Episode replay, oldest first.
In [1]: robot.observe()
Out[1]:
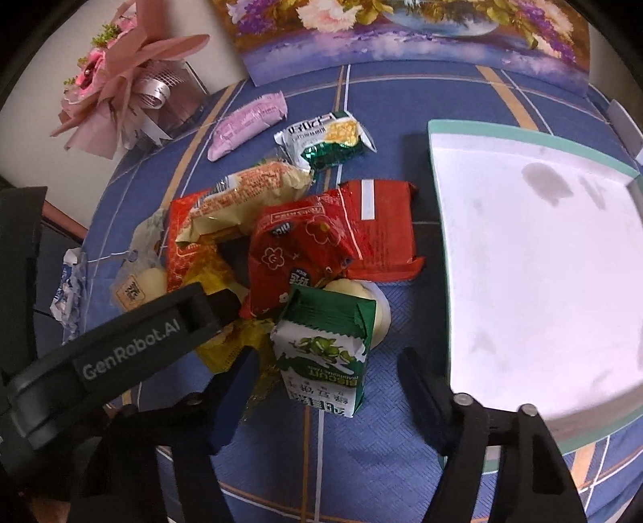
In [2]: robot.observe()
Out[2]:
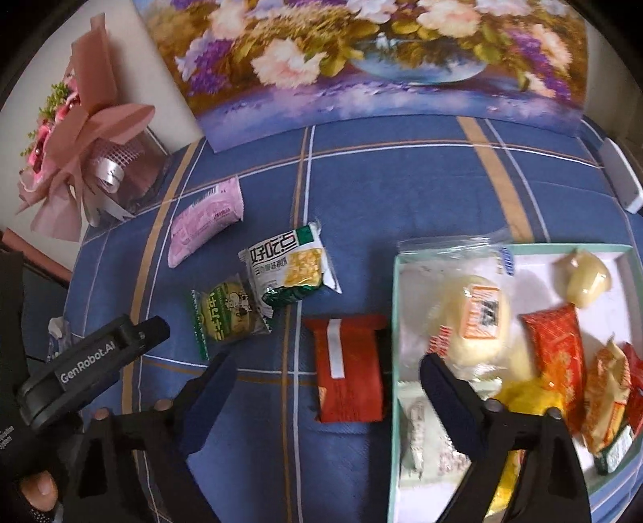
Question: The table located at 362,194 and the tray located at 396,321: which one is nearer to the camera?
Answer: The tray.

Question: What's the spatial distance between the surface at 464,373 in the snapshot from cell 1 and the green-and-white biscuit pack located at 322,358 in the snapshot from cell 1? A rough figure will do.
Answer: 9 centimeters.

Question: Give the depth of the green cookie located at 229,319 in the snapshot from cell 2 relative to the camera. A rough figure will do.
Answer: 19 centimeters.

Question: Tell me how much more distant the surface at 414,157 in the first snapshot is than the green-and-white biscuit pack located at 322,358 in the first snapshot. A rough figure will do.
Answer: 7 centimeters.

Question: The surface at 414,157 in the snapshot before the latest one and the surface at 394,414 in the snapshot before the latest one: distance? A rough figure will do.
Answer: 19 centimeters.

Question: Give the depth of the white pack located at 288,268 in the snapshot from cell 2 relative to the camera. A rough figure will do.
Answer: 18 centimeters.

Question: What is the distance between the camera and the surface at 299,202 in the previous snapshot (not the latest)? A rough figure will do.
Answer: 13 centimeters.

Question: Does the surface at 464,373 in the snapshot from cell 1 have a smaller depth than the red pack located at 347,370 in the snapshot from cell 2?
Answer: Yep.

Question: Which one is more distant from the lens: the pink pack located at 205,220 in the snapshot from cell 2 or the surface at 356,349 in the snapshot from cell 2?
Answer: The pink pack located at 205,220 in the snapshot from cell 2.

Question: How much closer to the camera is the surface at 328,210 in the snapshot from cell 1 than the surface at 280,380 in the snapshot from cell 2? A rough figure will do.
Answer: 5 centimeters.

